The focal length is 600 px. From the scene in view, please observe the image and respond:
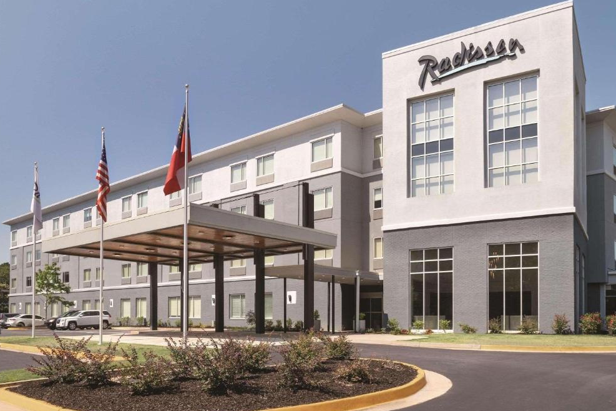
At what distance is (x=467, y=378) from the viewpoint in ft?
48.6

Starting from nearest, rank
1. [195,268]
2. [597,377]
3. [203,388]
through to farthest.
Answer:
[203,388] < [597,377] < [195,268]

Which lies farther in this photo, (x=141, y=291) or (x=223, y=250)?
(x=141, y=291)

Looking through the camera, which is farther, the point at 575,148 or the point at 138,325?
the point at 138,325

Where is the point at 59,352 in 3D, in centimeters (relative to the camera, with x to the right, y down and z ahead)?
(-537, 318, 1307)

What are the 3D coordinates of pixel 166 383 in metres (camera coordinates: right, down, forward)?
(-2.71, 3.41, 11.61)

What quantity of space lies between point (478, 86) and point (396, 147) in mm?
6254

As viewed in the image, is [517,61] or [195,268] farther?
[195,268]

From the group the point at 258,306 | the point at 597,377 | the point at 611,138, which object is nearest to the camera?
the point at 597,377

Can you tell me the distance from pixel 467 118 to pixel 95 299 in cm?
4978

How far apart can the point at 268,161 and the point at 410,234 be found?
16.7 meters

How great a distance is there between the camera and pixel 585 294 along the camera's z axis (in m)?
40.8

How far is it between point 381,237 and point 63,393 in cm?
3289

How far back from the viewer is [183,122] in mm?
22208

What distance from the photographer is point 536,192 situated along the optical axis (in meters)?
32.9

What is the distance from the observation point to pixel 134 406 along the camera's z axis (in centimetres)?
1033

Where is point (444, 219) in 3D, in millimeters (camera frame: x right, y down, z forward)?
(8088, 835, 35897)

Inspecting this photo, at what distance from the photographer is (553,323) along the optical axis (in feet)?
104

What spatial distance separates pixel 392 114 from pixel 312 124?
8.08 metres

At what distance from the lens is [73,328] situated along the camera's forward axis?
5073 cm

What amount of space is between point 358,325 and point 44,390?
26.8m

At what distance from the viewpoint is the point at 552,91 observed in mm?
33155

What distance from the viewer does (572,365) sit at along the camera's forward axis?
17365mm
